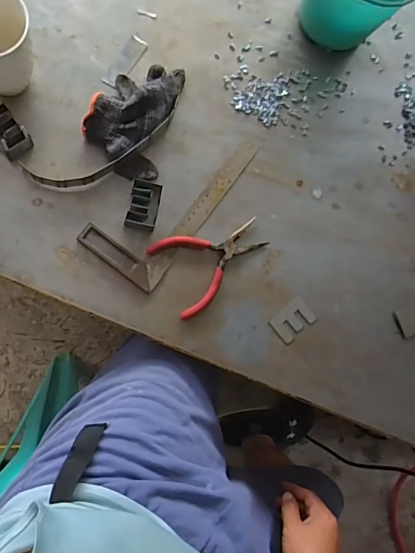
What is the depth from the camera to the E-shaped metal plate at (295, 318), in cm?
57.7
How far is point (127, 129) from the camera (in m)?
0.55
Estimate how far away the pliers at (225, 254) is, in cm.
56.7
